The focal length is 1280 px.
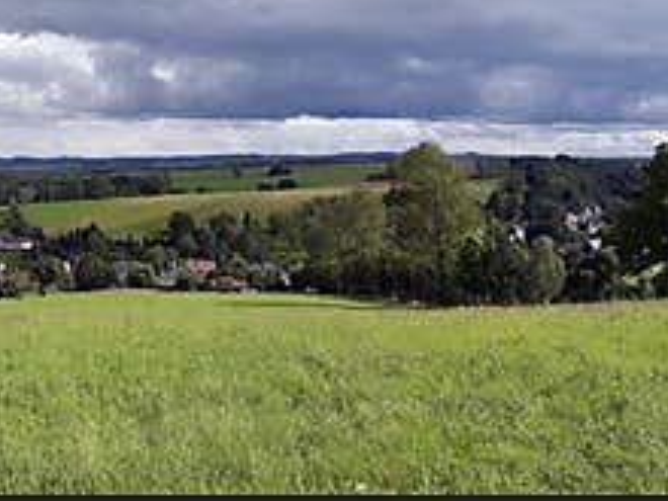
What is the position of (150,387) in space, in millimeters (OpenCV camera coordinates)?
(-1361, 1015, 9478)

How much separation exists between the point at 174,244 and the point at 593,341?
68336 mm

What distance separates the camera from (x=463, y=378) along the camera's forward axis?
10335 mm

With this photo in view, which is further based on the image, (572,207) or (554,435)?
(572,207)

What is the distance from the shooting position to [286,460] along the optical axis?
26.7 ft

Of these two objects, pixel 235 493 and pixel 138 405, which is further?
pixel 138 405

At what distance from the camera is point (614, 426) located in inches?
367

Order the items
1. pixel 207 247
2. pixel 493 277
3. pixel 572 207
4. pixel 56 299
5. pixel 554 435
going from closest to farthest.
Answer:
pixel 554 435 → pixel 56 299 → pixel 493 277 → pixel 572 207 → pixel 207 247

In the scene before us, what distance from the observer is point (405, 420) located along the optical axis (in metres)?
9.14

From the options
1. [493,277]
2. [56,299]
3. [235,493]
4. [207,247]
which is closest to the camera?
[235,493]

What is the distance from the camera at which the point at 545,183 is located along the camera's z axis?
55.8 m

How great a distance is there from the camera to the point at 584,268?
130 feet

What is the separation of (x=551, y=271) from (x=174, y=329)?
2892 cm

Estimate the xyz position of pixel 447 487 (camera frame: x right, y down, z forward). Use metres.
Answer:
(0.64, 1.42, 8.00)

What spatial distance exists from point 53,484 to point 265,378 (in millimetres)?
2776

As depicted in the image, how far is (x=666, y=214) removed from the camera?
35545 millimetres

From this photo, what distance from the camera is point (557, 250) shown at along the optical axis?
140 ft

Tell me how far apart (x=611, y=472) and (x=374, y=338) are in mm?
3639

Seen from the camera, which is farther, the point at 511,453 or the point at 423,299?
the point at 423,299

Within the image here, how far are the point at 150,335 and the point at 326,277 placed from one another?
42.0 meters

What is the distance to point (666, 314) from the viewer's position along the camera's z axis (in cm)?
1507

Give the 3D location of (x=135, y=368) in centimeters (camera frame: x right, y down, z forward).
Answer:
(-155, 93, 998)

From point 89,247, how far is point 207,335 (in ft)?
211
